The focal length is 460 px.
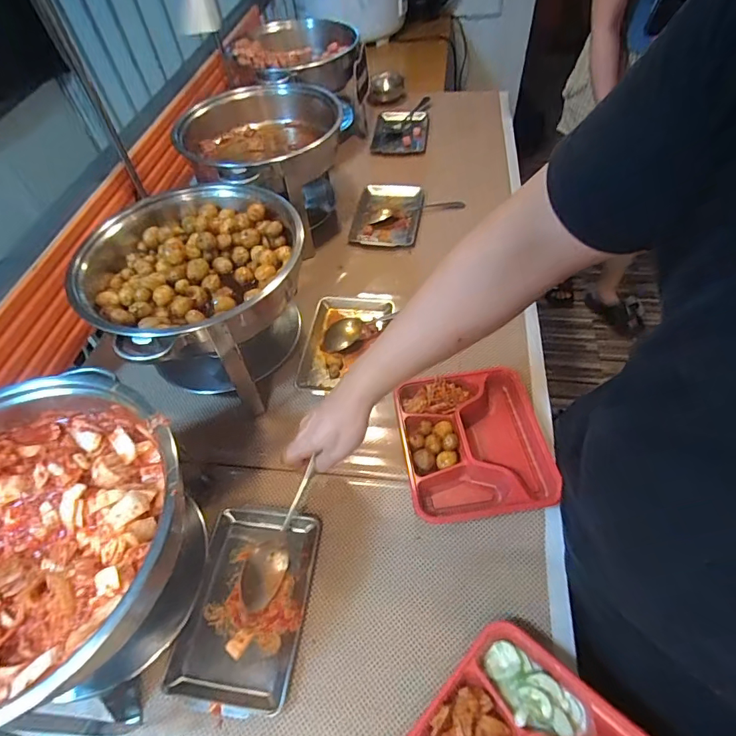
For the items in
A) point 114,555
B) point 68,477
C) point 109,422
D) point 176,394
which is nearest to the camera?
point 114,555

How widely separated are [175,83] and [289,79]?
1.425 ft

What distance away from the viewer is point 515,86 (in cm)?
211.1

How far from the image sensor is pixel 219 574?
567 mm

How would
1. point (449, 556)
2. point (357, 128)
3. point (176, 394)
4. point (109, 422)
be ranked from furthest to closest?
point (357, 128)
point (176, 394)
point (449, 556)
point (109, 422)

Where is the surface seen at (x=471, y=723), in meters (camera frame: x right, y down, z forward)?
(0.098, 0.337, 0.434)

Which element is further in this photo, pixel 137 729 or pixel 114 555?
pixel 137 729

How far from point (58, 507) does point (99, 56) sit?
235.9 centimetres

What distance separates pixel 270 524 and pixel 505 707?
12.76 inches

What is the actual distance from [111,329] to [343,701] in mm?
488

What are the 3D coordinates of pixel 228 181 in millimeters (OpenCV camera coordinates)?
(-227, -303, 742)

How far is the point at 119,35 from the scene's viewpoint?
1.968 metres

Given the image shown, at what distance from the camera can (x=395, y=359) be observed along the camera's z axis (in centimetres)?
45.9

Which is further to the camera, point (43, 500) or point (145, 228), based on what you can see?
point (145, 228)

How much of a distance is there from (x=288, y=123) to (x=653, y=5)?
2.856ft

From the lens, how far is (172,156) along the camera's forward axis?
934 millimetres

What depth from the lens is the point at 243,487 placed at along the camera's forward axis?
2.058 ft

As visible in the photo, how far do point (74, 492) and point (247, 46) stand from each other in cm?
105.1

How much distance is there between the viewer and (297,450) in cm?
52.6

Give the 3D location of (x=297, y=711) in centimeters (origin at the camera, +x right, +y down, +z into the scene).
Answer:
(-7.3, 35.9, 47.8)

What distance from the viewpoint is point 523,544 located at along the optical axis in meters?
0.565

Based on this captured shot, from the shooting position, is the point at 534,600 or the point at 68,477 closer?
the point at 68,477

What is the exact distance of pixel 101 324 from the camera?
0.543 m
